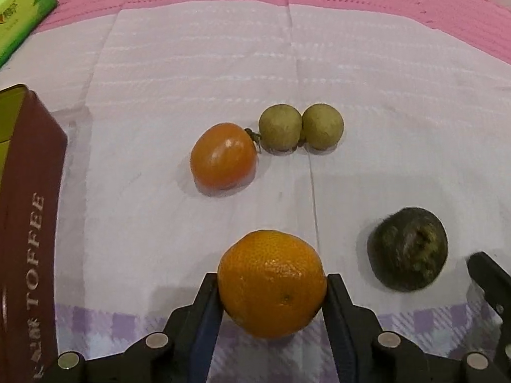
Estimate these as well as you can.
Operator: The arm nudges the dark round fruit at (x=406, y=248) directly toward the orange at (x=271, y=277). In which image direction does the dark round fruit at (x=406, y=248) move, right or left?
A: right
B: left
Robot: B: left
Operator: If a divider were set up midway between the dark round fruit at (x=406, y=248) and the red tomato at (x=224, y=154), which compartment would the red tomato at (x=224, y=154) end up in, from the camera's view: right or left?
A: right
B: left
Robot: B: left
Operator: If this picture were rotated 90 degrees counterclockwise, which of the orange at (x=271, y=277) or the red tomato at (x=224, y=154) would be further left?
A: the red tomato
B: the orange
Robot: A: the red tomato
